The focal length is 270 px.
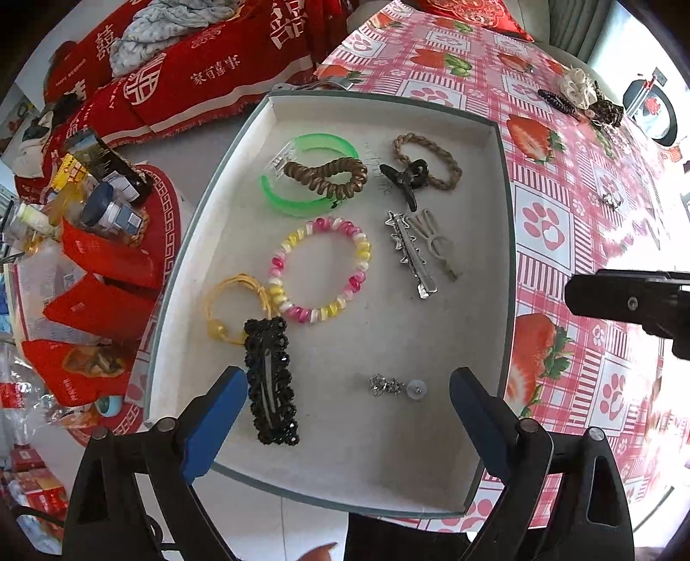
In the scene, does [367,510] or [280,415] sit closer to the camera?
[367,510]

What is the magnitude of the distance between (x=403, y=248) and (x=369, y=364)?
77 mm

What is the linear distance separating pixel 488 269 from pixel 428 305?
0.052 m

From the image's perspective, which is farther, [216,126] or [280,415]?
[216,126]

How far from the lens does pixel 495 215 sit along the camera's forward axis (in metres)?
0.167

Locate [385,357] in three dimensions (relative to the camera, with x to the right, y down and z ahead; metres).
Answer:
(0.022, 0.038, 0.157)

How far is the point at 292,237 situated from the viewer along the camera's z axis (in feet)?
0.566

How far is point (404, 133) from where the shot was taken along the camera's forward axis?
0.199 meters

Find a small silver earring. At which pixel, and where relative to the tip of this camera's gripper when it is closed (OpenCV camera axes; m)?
[394, 386], offset (0.028, 0.020, 0.022)

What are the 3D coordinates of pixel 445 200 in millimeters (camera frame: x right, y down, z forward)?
(73, -71, 181)

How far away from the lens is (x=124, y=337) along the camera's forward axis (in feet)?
1.079

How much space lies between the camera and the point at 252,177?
0.650ft

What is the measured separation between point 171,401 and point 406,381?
163mm

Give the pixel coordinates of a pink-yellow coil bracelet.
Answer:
[320, 270]

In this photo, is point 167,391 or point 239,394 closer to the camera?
point 239,394

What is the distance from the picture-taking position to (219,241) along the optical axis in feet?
0.607

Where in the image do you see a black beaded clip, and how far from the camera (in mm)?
(272, 380), 145 mm

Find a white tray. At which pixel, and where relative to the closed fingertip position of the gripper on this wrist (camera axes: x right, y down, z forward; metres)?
(449, 471), offset (0.065, 0.079, 0.005)

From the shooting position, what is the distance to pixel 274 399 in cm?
14.4

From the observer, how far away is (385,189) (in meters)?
0.185

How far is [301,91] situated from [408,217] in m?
0.154

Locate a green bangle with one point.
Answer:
(296, 208)
